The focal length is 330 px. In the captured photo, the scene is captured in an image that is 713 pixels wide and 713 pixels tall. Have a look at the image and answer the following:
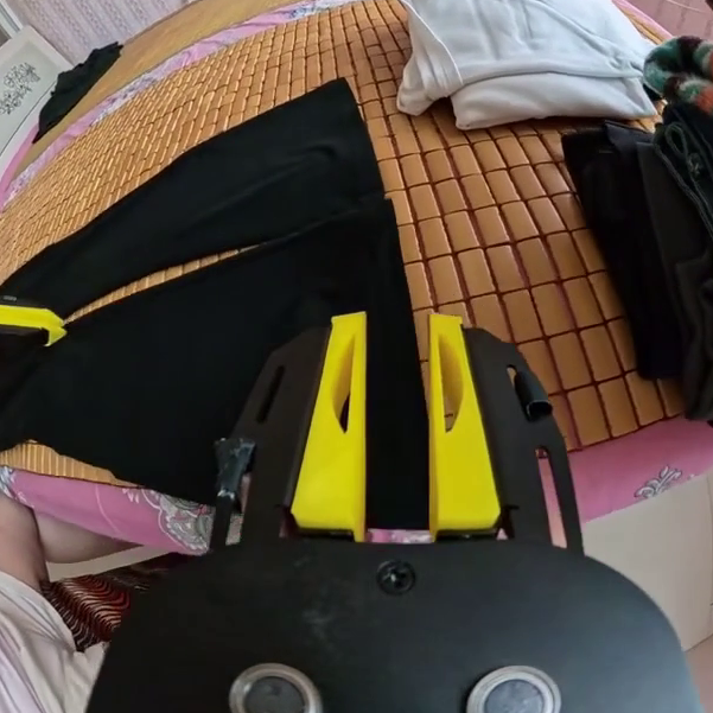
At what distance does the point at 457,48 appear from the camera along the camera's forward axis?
223 millimetres

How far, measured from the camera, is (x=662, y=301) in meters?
0.148

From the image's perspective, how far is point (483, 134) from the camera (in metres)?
0.253

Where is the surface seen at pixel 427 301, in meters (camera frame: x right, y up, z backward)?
(0.051, 0.039, -0.234)

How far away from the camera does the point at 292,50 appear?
1.337ft

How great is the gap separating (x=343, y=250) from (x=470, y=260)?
0.334 ft

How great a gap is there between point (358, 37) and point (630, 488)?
2.142ft

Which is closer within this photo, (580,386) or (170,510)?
(580,386)

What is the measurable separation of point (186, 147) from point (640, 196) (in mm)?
535

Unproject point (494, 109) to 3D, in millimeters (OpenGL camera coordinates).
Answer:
(121, 223, -231)

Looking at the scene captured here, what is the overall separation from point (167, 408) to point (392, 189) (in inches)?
10.89

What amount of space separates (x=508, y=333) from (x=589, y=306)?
6.5cm

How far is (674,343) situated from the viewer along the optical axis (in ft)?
0.470

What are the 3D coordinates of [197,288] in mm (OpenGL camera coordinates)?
(-153, 60, -296)

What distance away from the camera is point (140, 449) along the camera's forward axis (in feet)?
0.894

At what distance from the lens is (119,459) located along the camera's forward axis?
0.278 meters

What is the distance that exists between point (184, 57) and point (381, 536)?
1.003 meters

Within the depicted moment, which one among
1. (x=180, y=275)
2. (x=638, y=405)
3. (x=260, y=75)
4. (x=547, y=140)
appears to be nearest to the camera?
(x=638, y=405)

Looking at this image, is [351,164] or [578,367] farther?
[351,164]

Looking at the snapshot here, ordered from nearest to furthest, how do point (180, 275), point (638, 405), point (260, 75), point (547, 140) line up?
point (638, 405) → point (547, 140) → point (180, 275) → point (260, 75)

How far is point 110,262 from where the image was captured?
354 mm

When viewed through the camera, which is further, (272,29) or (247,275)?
(272,29)

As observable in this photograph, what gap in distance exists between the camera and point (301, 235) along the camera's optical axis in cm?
27.6
